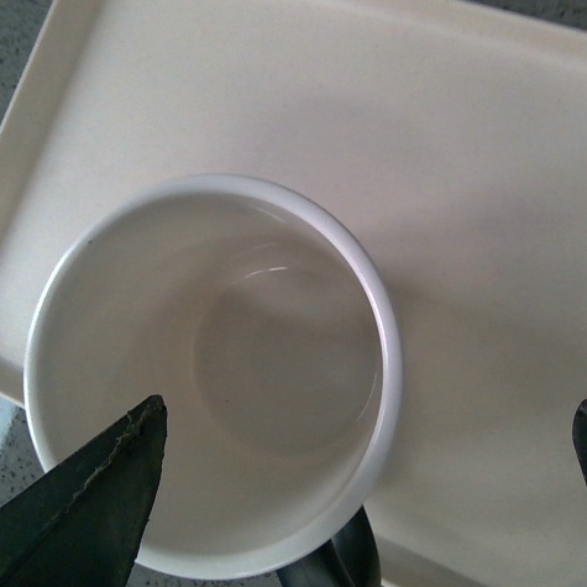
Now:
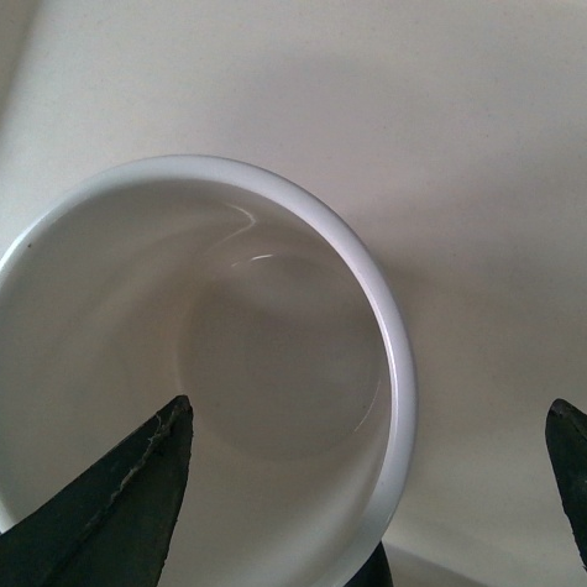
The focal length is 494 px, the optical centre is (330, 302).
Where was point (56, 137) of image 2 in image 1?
[94, 158]
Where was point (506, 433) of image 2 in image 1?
[486, 435]
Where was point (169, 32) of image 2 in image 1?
[201, 72]
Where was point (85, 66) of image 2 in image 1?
[124, 97]
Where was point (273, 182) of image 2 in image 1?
[294, 197]
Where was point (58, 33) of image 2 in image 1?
[102, 69]
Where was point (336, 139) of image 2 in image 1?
[343, 169]
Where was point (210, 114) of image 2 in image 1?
[233, 143]
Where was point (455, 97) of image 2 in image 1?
[448, 137]
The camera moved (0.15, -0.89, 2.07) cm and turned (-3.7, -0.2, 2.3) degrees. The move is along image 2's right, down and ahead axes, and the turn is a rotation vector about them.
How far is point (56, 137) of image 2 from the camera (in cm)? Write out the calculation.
In image 1: (94, 158)
Lens distortion: small
Without the rotation = (94, 158) rotated by (3.7, 0.2, -2.3) degrees = (85, 133)
Disparity in x = 85 - 56 = 29 px
Pixels from centre = 85 - 330 = -245 px
Depth = (focal length * move right - pixels from centre * move ahead) / disparity = (494 * 0.15 - (-245) * 2.07) / 29 = (74.1 - (-507.15)) / 29 = 581.25 / 29 = 20.0 cm
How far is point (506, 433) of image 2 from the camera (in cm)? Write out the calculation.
In image 1: (486, 435)
Lens distortion: small
Without the rotation = (486, 435) rotated by (3.7, 0.2, -2.3) degrees = (490, 395)
Disparity in y = 395 - 433 = -38 px
Pixels from centre = 395 - 302 = 93 px
Depth = (focal length * move down - pixels from centre * move ahead) / disparity = (494 * (-0.89) - 93 * 2.07) / (-38) = (-439.66 - 192.51) / (-38) = -632.17 / (-38) = 16.6 cm
